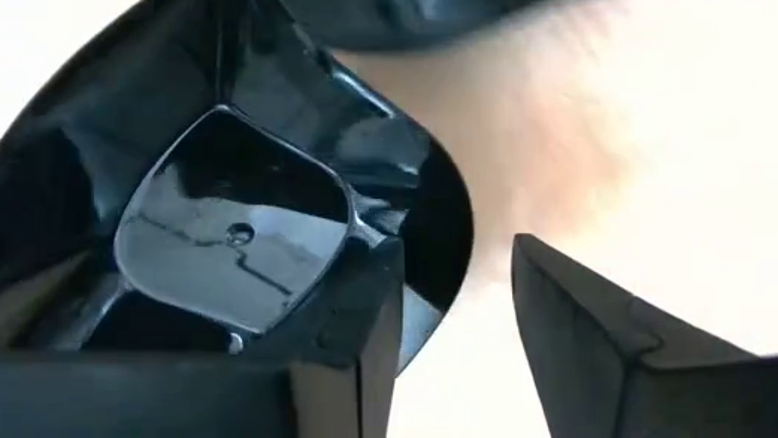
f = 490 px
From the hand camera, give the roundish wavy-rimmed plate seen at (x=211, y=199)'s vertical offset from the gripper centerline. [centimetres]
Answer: 1.1 up
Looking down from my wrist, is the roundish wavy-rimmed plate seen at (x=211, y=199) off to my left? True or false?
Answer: true
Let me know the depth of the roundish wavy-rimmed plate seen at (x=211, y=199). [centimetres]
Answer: 11.0
